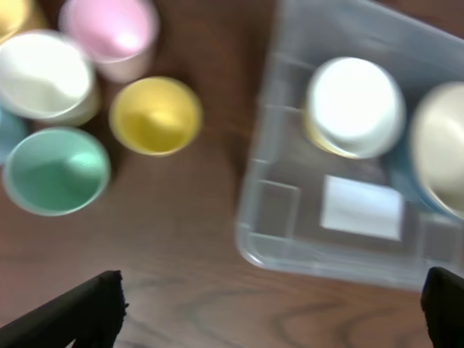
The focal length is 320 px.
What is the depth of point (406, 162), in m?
0.381
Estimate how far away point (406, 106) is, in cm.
46.8
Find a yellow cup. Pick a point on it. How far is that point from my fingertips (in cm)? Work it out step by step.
Where the fingertips would meet: at (264, 285), depth ≈ 9.5 cm
Yellow cup: at (156, 110), depth ≈ 36.3 cm
Forward = object depth − fingertip depth = 36.3 − 9.5 = 26.8 cm
Right of the fingertips ≈ -12.8 cm
Down from the fingertips ≈ -10.8 cm
Straight-line distance = √(forward² + right² + down²) = √(26.8² + (-12.8)² + (-10.8)²) = 31.6 cm
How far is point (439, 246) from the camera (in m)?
0.473
